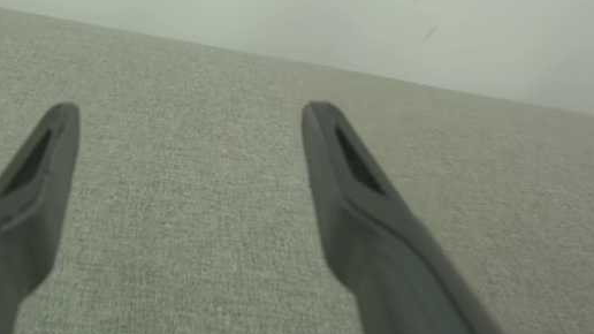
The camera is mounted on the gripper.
Input: Tell me how far into the scene pixel x=191, y=55 sits, measured from the camera. Give it in inches. Round it.
Output: about 15 in
Input: Who's closer to the camera, pixel x=263, y=200 or pixel x=37, y=311?
Output: pixel x=37, y=311
Input: Looking at this photo, is pixel x=266, y=50 or pixel x=370, y=250 farther from where the picture was taken?
Output: pixel x=266, y=50
